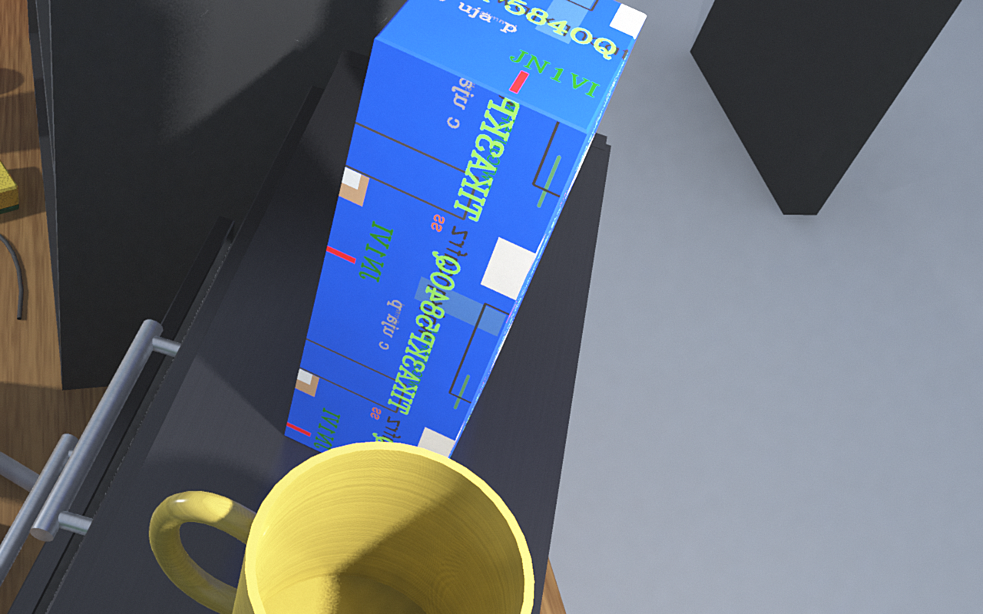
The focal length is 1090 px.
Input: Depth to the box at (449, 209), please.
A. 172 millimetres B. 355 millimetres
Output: B.
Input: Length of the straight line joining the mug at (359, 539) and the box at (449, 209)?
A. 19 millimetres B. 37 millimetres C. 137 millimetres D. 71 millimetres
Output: C.
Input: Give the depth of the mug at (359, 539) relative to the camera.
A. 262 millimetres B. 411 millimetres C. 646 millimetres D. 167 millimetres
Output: B.
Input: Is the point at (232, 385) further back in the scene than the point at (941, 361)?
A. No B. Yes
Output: A.
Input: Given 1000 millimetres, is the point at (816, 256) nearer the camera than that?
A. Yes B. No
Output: B.
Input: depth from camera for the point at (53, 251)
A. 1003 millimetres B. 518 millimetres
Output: A.
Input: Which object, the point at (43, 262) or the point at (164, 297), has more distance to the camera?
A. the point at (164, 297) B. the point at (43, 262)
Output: B.
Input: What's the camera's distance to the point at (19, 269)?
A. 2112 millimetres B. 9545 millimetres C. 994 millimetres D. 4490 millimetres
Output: C.
